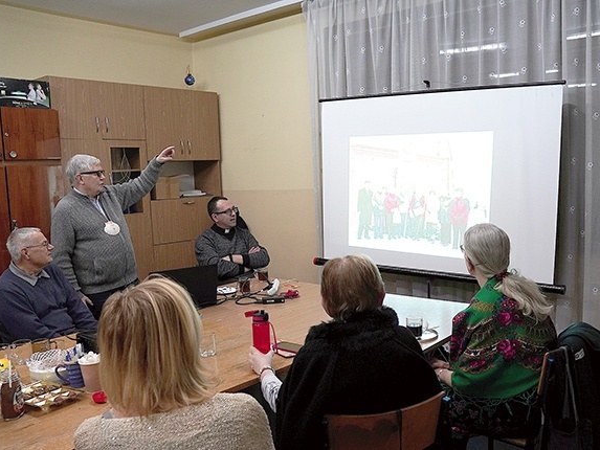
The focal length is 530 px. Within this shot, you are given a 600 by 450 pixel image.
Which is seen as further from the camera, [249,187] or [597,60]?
[249,187]

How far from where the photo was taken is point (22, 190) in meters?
3.77

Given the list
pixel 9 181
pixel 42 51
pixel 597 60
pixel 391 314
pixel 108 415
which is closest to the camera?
pixel 108 415

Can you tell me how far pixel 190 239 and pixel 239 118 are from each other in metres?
1.27

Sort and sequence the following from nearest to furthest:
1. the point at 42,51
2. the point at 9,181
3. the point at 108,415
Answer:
the point at 108,415 < the point at 9,181 < the point at 42,51

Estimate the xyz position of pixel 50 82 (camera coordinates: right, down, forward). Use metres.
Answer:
(-1.92, -1.10, 4.07)

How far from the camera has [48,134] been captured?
3.93m

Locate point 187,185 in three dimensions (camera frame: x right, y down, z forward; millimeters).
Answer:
(-1155, -405, 5446)

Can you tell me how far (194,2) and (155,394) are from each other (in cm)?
396

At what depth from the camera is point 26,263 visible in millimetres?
2668

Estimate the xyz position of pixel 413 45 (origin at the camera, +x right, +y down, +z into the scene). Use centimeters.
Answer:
(80, -128, 376)

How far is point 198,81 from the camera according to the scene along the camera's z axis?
18.1 ft

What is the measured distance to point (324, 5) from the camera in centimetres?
420

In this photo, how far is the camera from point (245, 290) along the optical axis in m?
3.19

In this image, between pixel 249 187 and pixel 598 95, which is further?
pixel 249 187

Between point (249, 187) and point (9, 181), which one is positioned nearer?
point (9, 181)

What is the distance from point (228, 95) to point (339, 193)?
1.80m

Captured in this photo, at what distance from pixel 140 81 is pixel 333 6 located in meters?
2.06

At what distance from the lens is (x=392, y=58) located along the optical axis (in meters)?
3.86

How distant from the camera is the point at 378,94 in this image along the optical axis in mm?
3867

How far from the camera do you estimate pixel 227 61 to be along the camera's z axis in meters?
5.21

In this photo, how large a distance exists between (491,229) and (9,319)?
2229 millimetres

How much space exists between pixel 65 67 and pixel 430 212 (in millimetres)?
3335
